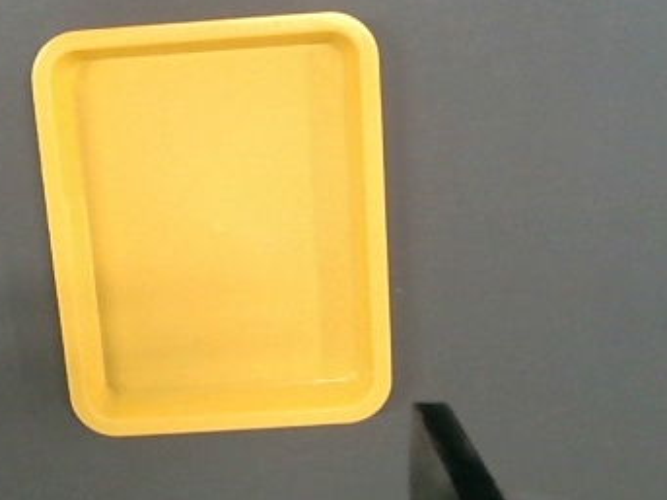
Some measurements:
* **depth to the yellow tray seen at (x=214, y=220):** 62 centimetres
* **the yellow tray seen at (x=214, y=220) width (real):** 27 centimetres
